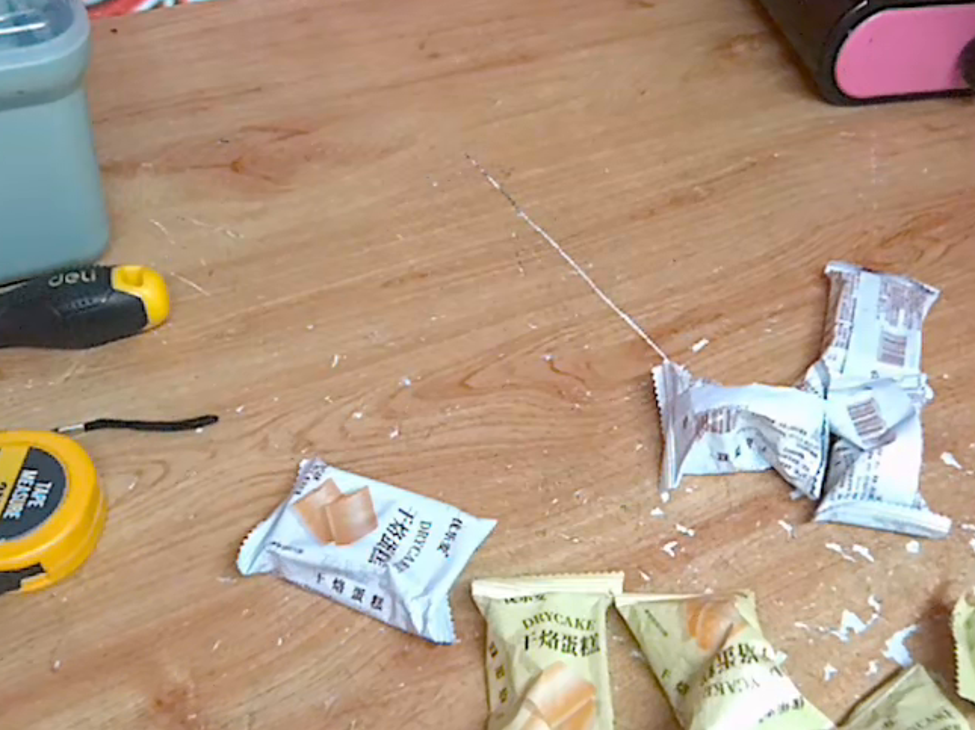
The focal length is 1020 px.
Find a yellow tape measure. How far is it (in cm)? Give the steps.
Pixel: (6, 529)
Edges: (1, 433), (1, 594)
Size in the image = 594 - 433 = 161 px
Actual size ~ 5.9 cm
Distance from the camera = focal length * actual size / size in the image = 1020 * 5.9 / 161 = 37.4 cm
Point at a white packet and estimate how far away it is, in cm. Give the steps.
Pixel: (359, 541)
Edges: (274, 514), (458, 579)
Size in the image = sqrt((458 - 274)**2 + (579 - 514)**2) = 195 px
Actual size ~ 7.3 cm
Distance from the camera = focal length * actual size / size in the image = 1020 * 7.3 / 195 = 38.2 cm
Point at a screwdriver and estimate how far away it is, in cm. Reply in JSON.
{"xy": [76, 309], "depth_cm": 41.8}
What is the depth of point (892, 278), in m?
0.489
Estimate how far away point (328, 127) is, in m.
0.537
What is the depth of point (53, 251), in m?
0.441
